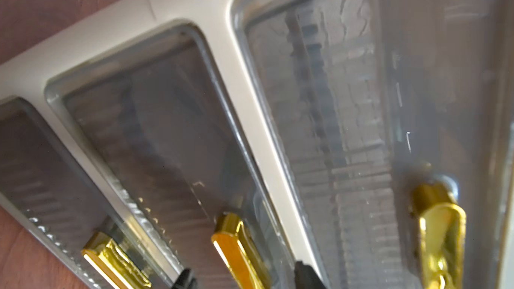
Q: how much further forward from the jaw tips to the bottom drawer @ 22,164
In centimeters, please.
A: 3.3 cm.
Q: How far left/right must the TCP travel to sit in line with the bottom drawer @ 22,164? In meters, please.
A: 0.103 m left.
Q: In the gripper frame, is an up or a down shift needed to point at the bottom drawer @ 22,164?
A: Up.
